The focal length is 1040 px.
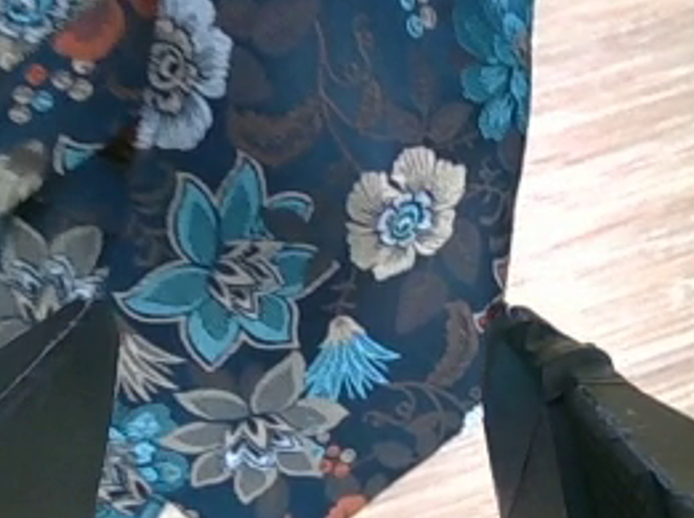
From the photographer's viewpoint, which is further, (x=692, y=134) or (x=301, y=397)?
(x=692, y=134)

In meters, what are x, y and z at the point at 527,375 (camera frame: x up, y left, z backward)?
(-0.014, -0.021, -0.126)

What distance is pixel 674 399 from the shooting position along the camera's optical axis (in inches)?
8.92

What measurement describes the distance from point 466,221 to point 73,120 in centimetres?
7.2

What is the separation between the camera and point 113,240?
0.18 m

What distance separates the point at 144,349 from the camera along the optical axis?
0.590 feet

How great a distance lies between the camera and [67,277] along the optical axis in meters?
0.18

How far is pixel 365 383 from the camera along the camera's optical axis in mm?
194

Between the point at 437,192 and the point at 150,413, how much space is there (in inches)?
2.52

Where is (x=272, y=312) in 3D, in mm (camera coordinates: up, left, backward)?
(-9, 13, -183)

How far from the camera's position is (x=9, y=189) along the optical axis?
0.591ft

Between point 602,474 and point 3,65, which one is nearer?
point 602,474

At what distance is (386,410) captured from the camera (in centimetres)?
19.8

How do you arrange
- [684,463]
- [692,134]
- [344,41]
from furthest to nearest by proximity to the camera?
[692,134]
[344,41]
[684,463]

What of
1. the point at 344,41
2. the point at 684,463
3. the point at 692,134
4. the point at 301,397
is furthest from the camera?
the point at 692,134

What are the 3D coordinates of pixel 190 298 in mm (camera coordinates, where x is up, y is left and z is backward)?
(-7, 27, -178)

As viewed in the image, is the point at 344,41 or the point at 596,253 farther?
the point at 596,253

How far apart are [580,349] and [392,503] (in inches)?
3.95

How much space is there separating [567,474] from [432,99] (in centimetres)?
8.6

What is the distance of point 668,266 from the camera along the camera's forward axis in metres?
0.22

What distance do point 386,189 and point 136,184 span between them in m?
0.04

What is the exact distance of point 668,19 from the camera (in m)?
0.20
